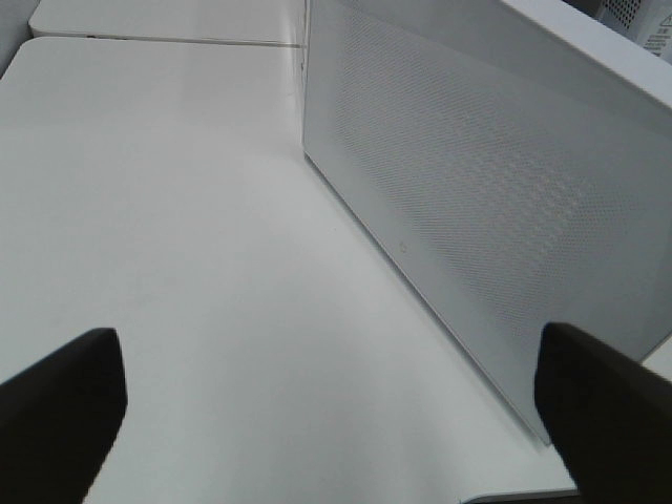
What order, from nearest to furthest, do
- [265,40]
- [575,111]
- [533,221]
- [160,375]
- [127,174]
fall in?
[575,111]
[533,221]
[160,375]
[127,174]
[265,40]

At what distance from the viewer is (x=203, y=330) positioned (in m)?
0.404

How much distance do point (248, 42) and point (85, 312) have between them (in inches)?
16.73

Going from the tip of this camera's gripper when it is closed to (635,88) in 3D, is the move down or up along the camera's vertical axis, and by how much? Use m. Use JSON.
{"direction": "up", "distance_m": 0.091}

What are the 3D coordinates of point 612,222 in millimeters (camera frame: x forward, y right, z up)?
(251, 134, 3)

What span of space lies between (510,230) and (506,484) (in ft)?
0.561

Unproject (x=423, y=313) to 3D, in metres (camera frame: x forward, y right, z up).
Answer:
(0.428, 0.074, -0.070)

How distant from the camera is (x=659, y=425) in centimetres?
8.1

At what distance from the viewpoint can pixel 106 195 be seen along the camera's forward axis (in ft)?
1.609

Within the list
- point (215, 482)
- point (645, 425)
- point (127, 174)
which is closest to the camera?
point (645, 425)

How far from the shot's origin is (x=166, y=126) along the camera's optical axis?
0.563 metres

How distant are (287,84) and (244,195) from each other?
0.639 feet

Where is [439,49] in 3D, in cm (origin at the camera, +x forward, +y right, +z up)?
(31.5, 6.4, 10.9)

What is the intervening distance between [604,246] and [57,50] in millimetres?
652

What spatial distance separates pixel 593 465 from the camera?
100 millimetres

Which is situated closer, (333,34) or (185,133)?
(333,34)

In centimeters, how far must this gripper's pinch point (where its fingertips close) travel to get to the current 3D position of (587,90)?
19.2

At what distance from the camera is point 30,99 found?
578 mm

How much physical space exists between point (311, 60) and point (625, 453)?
419 mm

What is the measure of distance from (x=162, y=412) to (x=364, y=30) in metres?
0.304

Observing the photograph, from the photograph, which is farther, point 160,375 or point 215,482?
point 160,375

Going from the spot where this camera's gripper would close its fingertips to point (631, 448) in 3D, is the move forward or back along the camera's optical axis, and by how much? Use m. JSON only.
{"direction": "back", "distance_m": 0.032}

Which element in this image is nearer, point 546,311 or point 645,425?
point 645,425

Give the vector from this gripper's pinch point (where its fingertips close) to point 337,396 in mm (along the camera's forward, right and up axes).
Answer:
(256, 3, -89)

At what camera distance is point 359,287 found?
44.1 cm

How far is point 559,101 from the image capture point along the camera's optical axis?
0.254m

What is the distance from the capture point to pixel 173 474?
33.4 centimetres
